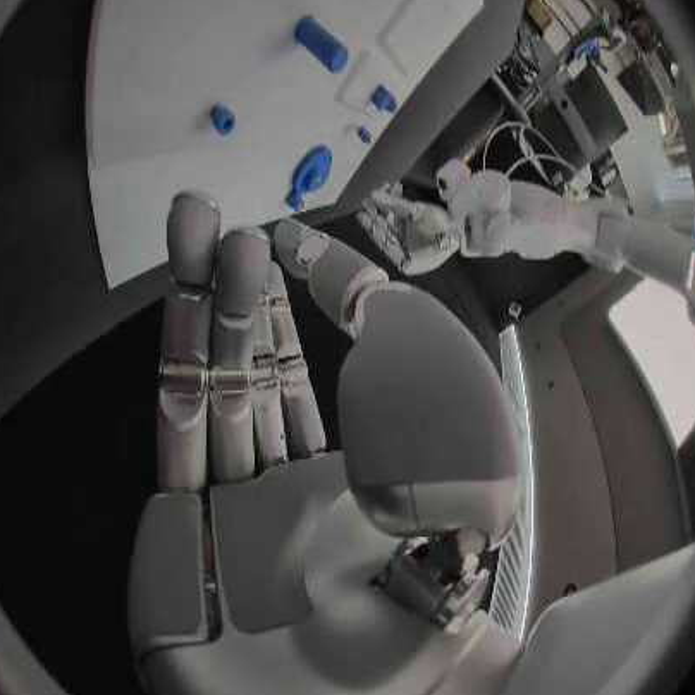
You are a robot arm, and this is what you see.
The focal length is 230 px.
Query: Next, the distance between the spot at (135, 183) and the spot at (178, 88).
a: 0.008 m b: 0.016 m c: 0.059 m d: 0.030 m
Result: c
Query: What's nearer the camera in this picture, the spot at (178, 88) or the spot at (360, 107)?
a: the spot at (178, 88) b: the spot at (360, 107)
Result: a
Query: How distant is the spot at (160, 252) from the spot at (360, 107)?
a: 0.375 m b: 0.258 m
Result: b
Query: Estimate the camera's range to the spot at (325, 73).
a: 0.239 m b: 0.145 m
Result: b
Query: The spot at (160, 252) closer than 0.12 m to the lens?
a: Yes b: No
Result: b
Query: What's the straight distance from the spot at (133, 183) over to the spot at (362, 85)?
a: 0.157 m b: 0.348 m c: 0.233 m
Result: c
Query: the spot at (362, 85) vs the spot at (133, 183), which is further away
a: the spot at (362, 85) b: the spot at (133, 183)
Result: a
